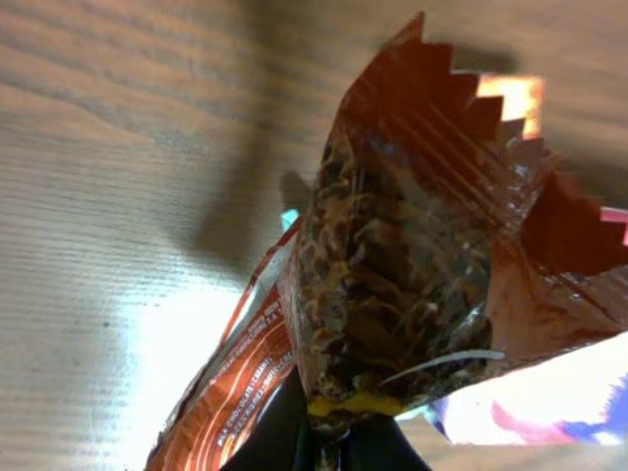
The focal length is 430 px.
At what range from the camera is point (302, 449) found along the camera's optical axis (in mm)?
65

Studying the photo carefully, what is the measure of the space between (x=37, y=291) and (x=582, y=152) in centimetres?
29.7

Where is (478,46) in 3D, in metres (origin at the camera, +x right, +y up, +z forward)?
(0.081, 0.093, 0.207)

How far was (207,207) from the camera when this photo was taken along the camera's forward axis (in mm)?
208

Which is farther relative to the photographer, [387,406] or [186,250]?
[186,250]

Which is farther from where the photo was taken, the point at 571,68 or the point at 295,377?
the point at 571,68

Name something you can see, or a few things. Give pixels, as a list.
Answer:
- snack packet (412, 263)

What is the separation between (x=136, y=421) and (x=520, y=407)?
0.674ft

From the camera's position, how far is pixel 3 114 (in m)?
0.180

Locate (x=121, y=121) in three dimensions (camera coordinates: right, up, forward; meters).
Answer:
(-0.085, 0.051, 0.189)

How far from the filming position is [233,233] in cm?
21.5

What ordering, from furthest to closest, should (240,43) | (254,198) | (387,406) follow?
(254,198)
(240,43)
(387,406)

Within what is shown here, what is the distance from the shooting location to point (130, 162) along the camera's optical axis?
0.641 feet

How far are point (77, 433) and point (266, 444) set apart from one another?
0.740 feet

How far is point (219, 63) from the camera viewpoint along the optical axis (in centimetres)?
18.9

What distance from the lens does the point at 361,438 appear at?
62mm

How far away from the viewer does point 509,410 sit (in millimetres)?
209

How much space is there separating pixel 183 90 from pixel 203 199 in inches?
1.97
